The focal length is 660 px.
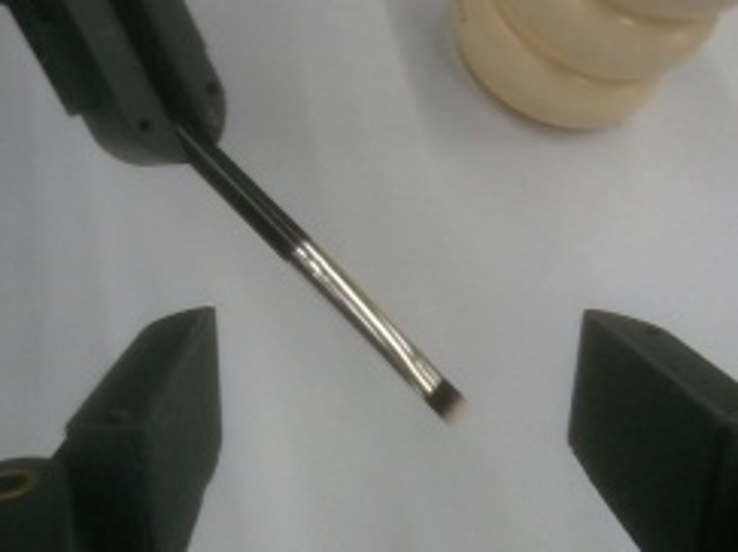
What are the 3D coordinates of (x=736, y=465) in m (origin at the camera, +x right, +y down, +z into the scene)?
(0.038, 0.020, 0.070)

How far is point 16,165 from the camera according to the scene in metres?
0.223

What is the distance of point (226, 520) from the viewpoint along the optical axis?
0.648ft

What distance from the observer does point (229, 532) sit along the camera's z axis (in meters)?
0.196

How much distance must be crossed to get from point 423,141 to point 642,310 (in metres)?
0.116

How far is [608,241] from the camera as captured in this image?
29.1 centimetres

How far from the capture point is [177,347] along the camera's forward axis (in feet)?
0.280

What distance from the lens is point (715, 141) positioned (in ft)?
1.114

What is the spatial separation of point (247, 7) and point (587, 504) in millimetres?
239

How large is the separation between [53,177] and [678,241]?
0.261m

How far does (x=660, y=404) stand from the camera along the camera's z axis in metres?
0.080

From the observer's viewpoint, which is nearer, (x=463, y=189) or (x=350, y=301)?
(x=350, y=301)

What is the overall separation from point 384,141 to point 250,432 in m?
0.132

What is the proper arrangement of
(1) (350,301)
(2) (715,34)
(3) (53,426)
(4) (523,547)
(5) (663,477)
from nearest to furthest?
(5) (663,477), (1) (350,301), (3) (53,426), (4) (523,547), (2) (715,34)

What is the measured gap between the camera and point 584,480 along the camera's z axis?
0.241 m

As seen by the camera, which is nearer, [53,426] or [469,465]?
[53,426]

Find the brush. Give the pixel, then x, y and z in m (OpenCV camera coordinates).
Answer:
(362,310), at (-0.001, 0.008, 0.143)

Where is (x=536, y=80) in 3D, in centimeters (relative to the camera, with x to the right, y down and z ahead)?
(7.0, -8.2, 28.5)
